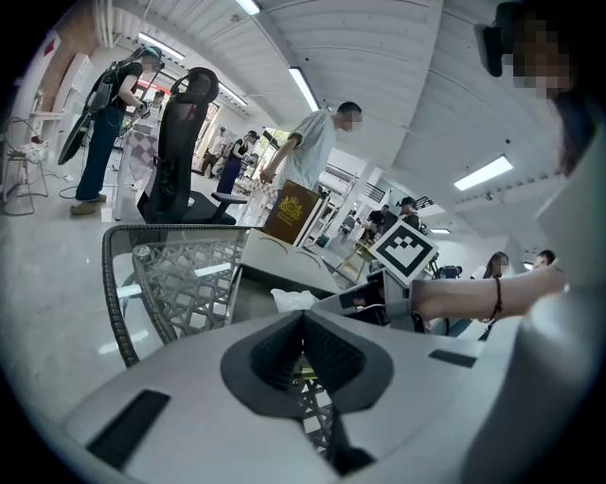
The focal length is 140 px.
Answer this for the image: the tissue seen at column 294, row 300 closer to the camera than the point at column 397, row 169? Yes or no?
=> yes
